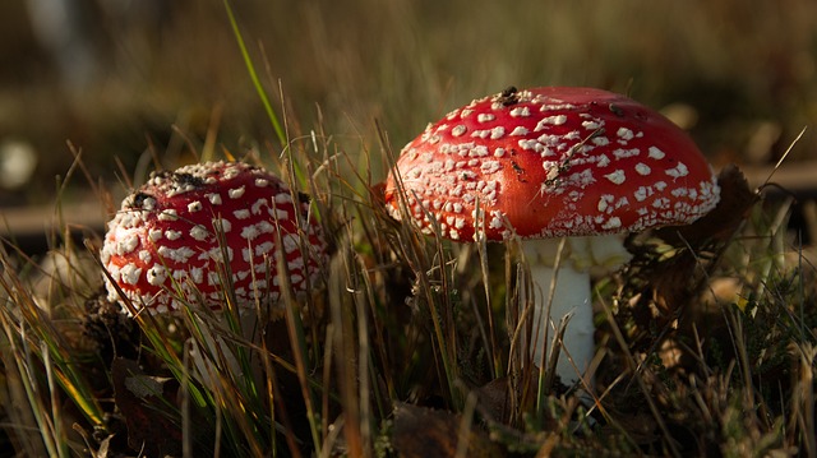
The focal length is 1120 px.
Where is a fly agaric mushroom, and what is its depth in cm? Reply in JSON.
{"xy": [554, 189], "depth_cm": 34.1}
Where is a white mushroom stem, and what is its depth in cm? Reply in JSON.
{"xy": [567, 297], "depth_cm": 39.2}
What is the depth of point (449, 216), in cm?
35.2
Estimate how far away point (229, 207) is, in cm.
37.3
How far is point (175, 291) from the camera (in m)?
0.363
